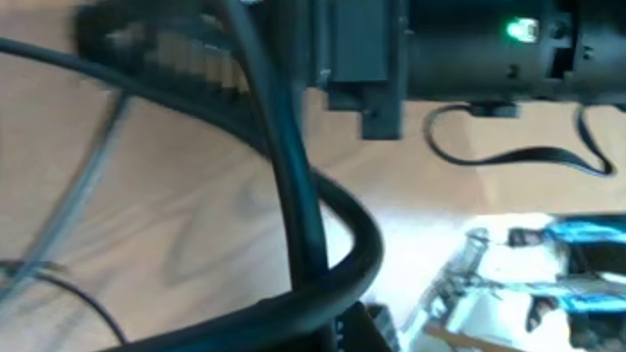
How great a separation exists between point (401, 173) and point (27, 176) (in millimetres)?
470

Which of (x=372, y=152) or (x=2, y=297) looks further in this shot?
(x=372, y=152)

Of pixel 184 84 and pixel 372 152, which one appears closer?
pixel 184 84

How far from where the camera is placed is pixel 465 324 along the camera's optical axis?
2.595m

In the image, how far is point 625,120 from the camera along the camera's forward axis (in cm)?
76.0

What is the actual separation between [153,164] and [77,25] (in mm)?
282

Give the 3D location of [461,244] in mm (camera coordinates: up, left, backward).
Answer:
(-99, -217, -858)

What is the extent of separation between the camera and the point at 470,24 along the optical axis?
0.589ft

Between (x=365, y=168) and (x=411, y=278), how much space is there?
0.538ft

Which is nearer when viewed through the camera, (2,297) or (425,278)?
(2,297)

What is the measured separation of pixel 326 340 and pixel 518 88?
13.9 centimetres

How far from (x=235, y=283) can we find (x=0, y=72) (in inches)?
9.85

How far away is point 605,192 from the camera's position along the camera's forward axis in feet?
2.710

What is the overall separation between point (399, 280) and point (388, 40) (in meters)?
0.583

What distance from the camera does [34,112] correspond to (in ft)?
1.219

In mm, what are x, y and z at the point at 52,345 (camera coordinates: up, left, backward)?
(-108, 166, -376)

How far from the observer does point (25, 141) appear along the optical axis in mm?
367

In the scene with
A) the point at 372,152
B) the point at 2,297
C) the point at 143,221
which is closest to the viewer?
the point at 2,297

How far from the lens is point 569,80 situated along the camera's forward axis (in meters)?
0.184

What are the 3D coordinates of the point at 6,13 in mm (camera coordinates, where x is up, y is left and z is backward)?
(104, 196, -359)

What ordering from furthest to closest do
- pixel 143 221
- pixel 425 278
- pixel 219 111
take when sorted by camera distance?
pixel 425 278 → pixel 143 221 → pixel 219 111

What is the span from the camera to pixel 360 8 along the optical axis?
0.155 m

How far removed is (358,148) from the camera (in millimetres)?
665
